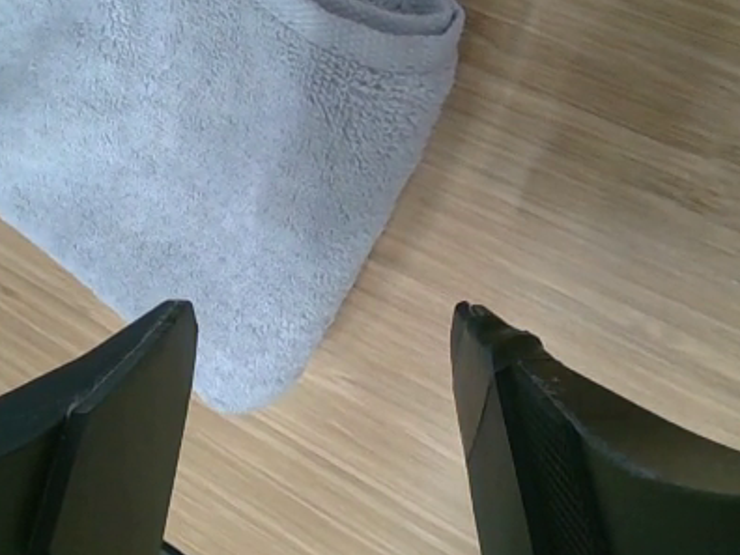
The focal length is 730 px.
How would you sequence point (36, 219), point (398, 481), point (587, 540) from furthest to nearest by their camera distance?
point (398, 481), point (36, 219), point (587, 540)

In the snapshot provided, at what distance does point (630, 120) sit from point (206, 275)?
4.59 inches

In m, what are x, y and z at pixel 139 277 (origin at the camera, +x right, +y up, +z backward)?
(-0.068, 0.000, -0.213)

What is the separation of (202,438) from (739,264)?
20.6cm

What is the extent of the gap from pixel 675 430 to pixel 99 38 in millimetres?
162

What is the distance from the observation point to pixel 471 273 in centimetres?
18.5

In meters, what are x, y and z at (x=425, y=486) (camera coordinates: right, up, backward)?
(0.017, -0.067, -0.240)

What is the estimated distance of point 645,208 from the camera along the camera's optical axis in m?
0.155

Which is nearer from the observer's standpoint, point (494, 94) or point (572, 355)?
point (494, 94)

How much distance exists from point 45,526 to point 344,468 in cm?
18.6

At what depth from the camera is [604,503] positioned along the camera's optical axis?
0.071 meters

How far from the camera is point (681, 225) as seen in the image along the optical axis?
15.4cm

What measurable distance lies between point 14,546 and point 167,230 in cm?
14.3

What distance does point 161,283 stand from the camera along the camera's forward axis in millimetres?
211

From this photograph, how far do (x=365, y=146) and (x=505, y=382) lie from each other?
6.8 centimetres

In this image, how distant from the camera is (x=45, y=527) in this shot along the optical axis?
0.074m

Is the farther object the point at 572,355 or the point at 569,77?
the point at 572,355

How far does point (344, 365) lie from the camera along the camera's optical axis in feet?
0.740

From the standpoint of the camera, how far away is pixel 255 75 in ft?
0.551

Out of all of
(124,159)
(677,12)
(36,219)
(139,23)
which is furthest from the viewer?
(36,219)

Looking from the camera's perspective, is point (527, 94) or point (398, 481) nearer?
point (527, 94)

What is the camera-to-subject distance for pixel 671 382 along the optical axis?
17.6cm

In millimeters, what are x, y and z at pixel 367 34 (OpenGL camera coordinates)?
(-1, 47, -139)
